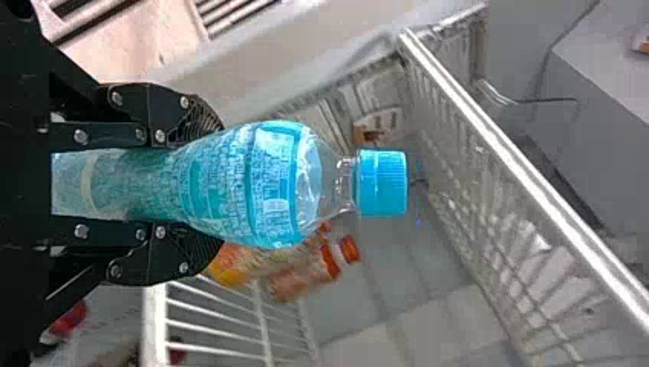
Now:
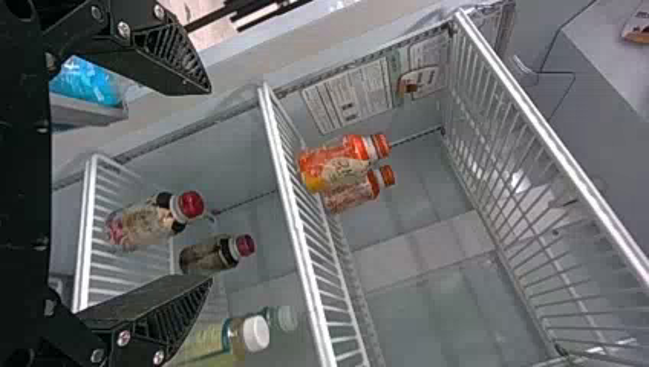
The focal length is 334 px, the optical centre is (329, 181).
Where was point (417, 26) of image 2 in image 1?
[357, 58]
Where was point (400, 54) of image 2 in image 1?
[344, 95]
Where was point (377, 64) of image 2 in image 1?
[317, 111]
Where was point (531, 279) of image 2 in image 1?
out of view
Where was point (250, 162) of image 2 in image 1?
hidden
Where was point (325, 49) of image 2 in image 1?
[238, 97]
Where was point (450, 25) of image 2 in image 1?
[401, 53]
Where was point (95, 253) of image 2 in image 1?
out of view
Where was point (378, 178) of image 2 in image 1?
[337, 254]
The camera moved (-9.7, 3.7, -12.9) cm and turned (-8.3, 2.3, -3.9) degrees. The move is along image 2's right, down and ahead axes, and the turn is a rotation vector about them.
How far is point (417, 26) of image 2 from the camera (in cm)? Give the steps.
In image 1: (357, 58)
Lens distortion: small
Corrected for the turn = (357, 58) rotated by (8.3, -2.3, 3.9) degrees = (355, 2)
Shift in x = 355 − 417 = -62 px
Pixels from centre = 355 − 329 = 26 px
Depth = (focal length × move right − pixels from centre × move ahead) / shift = (334 × (-9.7) − 26 × (-12.9)) / (-62) = (-3239.8 − (-335.4)) / (-62) = -2904.4 / (-62) = 46.8 cm
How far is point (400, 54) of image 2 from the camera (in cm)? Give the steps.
In image 1: (344, 95)
Lens distortion: small
Corrected for the turn = (344, 95) rotated by (8.3, -2.3, 3.9) degrees = (339, 42)
Shift in x = 339 − 400 = -61 px
Pixels from centre = 339 − 329 = 10 px
Depth = (focal length × move right − pixels from centre × move ahead) / shift = (334 × (-9.7) − 10 × (-12.9)) / (-61) = (-3239.8 − (-129)) / (-61) = -3110.8 / (-61) = 51.0 cm
